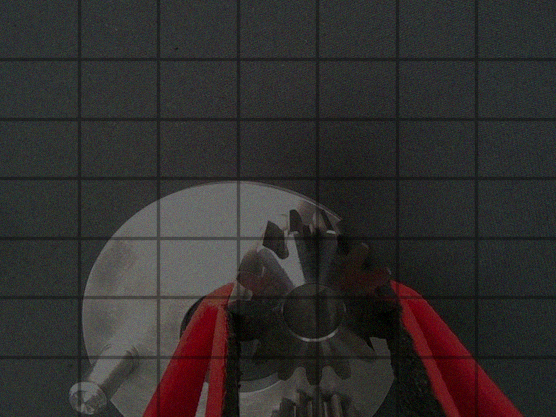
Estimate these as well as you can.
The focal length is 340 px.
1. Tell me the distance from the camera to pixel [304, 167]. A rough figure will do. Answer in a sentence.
From the viewpoint of this photo, pixel [304, 167] is 130 millimetres away.
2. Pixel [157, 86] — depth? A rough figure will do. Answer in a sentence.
Along the camera's viewing axis, pixel [157, 86] is 125 millimetres out.
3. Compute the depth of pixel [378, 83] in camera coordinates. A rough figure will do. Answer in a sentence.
Pixel [378, 83] is at a depth of 121 millimetres.
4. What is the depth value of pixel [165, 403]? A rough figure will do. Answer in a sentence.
The distance between the camera and pixel [165, 403] comes out to 62 millimetres.
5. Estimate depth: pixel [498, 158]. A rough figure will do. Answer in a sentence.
From the viewpoint of this photo, pixel [498, 158] is 126 millimetres away.
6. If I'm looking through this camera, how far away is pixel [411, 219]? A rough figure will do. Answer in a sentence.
Looking through the camera, pixel [411, 219] is about 133 millimetres away.
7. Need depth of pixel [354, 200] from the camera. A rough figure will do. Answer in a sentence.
The depth at pixel [354, 200] is 132 millimetres.
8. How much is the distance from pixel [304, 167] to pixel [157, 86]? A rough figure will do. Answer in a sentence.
Pixel [304, 167] and pixel [157, 86] sit about 63 millimetres from each other.
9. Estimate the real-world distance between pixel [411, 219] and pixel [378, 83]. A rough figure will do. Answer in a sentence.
distance from pixel [411, 219] to pixel [378, 83] is roughly 53 millimetres
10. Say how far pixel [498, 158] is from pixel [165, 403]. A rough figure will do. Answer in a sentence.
The segment joining pixel [498, 158] and pixel [165, 403] has a length of 135 millimetres.
